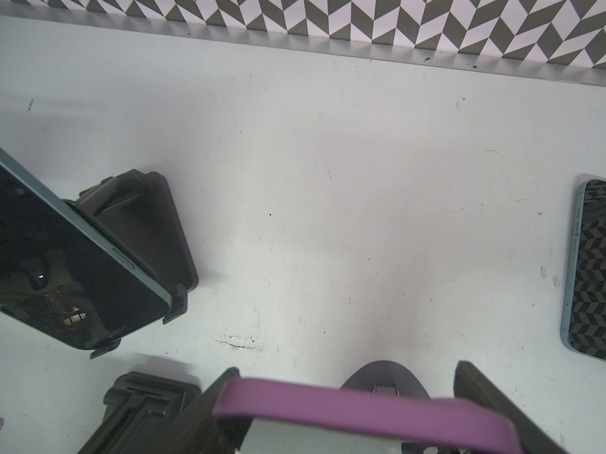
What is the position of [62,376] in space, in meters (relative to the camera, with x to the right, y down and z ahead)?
(-0.200, 0.118, 0.238)

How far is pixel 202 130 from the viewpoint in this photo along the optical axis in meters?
0.282

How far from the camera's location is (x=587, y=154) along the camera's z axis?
8.73 inches

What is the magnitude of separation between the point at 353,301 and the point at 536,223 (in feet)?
0.607

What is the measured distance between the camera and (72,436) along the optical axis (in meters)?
0.225

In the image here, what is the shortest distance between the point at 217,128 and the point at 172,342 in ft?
0.647

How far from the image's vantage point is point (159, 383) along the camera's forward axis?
8.53 inches

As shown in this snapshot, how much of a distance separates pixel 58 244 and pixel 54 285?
29mm

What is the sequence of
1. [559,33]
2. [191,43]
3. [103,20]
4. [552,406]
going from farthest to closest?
[103,20], [191,43], [559,33], [552,406]

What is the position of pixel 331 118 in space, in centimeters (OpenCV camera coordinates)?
(3.3, -10.5, 26.7)

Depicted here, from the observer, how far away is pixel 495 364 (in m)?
0.190

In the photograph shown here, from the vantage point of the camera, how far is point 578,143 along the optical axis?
0.225m

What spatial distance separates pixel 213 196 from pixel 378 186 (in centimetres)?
16.1

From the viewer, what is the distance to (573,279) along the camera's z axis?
0.189 m

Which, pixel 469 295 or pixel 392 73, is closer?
pixel 469 295

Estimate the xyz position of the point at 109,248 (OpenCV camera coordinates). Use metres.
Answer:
(-0.114, 0.013, 0.169)

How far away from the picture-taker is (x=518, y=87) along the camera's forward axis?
250mm

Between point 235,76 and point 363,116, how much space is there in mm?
147

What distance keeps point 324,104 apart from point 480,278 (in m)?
0.221

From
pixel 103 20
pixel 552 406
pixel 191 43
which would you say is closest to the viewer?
pixel 552 406

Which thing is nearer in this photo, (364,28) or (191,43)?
(364,28)

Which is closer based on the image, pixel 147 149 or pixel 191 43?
pixel 147 149

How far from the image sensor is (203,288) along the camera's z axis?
0.787 feet
